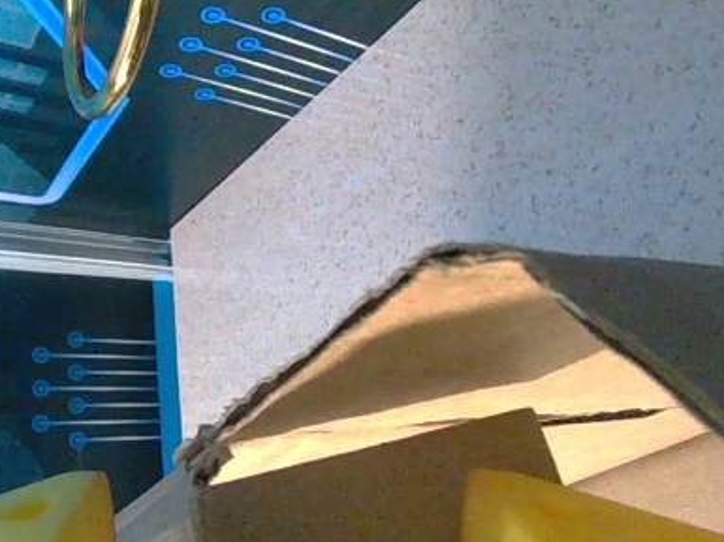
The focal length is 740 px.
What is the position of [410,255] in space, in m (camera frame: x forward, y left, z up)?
(0.509, -0.032, 0.011)

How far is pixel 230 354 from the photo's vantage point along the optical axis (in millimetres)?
695

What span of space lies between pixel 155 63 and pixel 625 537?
0.536 meters

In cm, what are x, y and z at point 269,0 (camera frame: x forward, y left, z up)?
(49.9, 6.4, 18.7)

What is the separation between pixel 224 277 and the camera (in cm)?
71.9

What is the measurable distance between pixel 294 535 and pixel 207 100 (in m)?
0.548

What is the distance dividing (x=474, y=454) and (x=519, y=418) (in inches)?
0.42

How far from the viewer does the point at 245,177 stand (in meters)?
0.702

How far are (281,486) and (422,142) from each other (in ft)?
1.399

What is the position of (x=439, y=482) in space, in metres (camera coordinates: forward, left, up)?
(0.108, -0.011, -0.030)

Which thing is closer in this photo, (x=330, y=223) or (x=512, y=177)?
(x=512, y=177)

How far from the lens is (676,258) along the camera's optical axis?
363 millimetres

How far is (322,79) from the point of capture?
0.596 metres

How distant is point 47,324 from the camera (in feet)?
2.578

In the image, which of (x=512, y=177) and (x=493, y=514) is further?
(x=512, y=177)

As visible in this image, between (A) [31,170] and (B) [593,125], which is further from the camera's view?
(A) [31,170]

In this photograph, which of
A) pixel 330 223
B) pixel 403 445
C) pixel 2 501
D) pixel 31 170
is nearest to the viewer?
pixel 2 501

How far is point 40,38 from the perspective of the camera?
49.4 cm

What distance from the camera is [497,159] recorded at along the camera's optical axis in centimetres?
45.4

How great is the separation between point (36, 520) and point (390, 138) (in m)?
0.479

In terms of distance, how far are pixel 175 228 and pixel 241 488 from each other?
2.476 ft

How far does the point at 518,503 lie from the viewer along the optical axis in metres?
0.082

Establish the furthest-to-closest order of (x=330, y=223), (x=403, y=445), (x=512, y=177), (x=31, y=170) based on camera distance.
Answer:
(x=31, y=170), (x=330, y=223), (x=512, y=177), (x=403, y=445)
